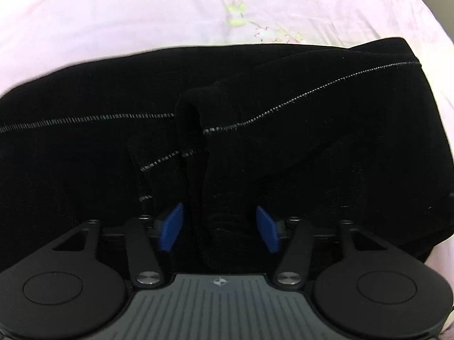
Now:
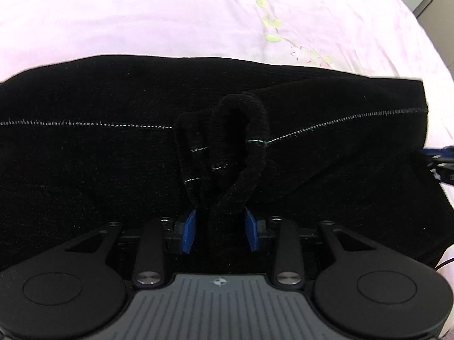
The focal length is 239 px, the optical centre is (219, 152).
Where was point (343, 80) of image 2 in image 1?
[289, 53]
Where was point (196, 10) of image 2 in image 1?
[163, 8]
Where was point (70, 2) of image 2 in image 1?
[55, 18]
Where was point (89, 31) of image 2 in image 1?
[71, 42]
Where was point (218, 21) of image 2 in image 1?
[182, 16]
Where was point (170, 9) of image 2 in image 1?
[139, 12]
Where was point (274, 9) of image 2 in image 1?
out of view
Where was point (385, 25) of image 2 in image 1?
out of view
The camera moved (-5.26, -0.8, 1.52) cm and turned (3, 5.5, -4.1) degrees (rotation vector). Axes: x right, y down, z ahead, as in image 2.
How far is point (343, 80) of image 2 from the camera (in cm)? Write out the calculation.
Same point in image 1: (289, 53)
Lens distortion: too large to triangulate
Depth: about 15.8 cm
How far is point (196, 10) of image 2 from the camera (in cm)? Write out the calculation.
Same point in image 1: (163, 8)
Lens distortion: too large to triangulate
Depth: about 22.5 cm
